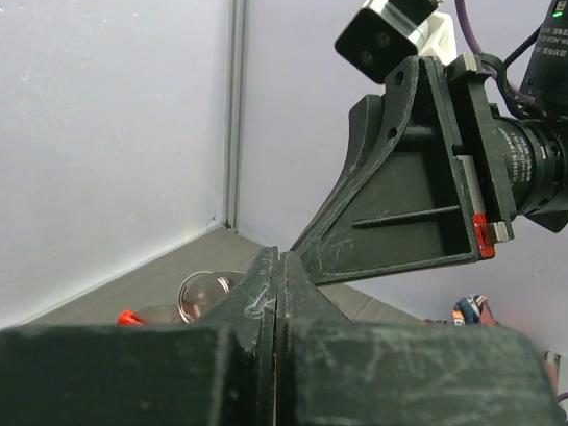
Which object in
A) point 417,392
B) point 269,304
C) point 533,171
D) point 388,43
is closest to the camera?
point 417,392

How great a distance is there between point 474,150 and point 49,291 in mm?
727

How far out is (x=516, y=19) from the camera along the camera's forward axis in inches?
22.95

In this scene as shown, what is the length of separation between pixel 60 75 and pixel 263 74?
1.302 feet

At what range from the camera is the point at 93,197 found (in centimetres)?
71.3

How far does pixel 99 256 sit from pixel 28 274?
127 millimetres

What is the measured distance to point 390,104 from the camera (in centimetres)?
20.2

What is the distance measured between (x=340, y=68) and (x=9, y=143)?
1.827 ft

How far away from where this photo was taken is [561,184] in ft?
0.707

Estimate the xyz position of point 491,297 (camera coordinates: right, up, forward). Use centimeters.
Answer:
(37.3, -15.2, 73.1)

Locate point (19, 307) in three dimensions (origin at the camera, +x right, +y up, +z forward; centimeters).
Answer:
(-43.6, -15.6, 66.2)

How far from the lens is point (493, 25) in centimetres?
60.1

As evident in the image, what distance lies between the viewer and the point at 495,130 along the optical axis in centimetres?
19.0

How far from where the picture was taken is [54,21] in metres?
0.572

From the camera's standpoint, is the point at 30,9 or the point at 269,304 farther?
the point at 30,9

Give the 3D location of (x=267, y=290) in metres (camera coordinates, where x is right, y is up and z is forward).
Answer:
(-0.004, -0.020, 0.104)

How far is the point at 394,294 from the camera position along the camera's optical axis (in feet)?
2.720

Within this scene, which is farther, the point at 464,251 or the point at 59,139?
the point at 59,139

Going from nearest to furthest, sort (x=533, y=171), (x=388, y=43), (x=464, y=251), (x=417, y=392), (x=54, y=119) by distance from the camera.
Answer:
(x=417, y=392) → (x=464, y=251) → (x=533, y=171) → (x=388, y=43) → (x=54, y=119)

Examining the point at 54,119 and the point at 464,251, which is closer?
the point at 464,251

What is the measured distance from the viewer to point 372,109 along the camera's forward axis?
22.2cm

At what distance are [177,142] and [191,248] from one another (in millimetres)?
235

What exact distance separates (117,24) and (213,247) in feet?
1.559
